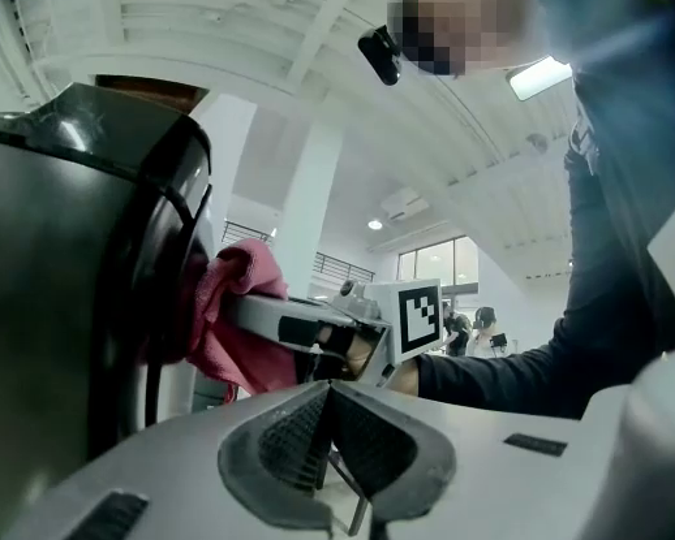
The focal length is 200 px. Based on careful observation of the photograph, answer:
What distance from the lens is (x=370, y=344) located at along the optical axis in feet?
0.470

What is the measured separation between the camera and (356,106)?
1339mm

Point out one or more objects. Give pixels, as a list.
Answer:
- cloth (235, 350)
- fridge (35, 309)

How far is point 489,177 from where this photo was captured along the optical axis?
1.638 meters

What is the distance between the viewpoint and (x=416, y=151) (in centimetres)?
167.9

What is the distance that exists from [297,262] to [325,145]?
2.532 ft

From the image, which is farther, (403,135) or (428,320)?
(403,135)

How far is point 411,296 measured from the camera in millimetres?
153

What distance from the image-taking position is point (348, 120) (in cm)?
133.0

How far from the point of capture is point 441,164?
1843 millimetres

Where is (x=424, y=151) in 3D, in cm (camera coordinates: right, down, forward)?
(85.8, -117.7, 172.9)

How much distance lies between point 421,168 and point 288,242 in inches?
61.14

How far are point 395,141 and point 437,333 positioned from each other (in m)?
1.877

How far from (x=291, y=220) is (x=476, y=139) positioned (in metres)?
1.826

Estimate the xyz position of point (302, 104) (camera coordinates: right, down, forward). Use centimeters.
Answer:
(-25.0, -128.7, 127.3)

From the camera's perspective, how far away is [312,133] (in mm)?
1085
